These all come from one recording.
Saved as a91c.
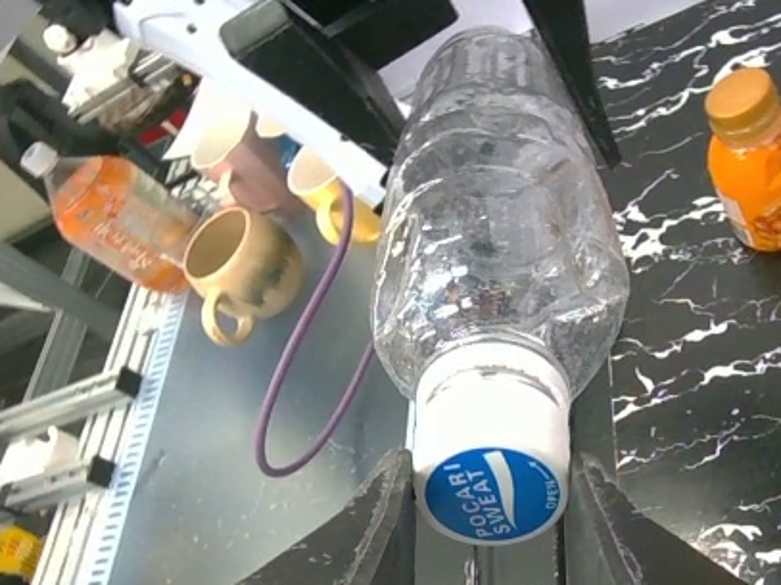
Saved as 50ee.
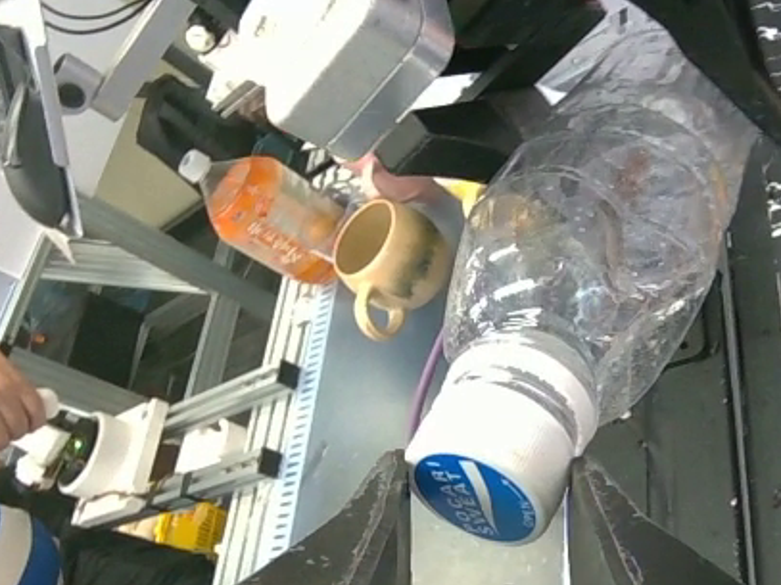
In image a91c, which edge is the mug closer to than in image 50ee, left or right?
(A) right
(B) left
B
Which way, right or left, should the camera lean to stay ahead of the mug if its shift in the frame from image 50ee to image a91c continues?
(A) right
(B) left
B
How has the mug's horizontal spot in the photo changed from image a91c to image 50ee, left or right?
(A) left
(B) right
B
